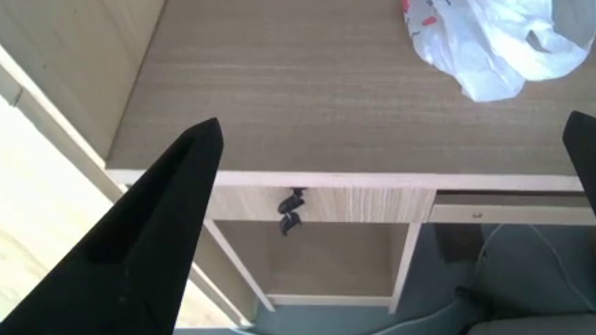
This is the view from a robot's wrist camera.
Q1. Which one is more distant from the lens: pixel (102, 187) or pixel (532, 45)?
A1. pixel (102, 187)

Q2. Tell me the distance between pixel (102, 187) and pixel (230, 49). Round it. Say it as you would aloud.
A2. nineteen centimetres

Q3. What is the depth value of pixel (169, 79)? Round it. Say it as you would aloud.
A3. forty-eight centimetres

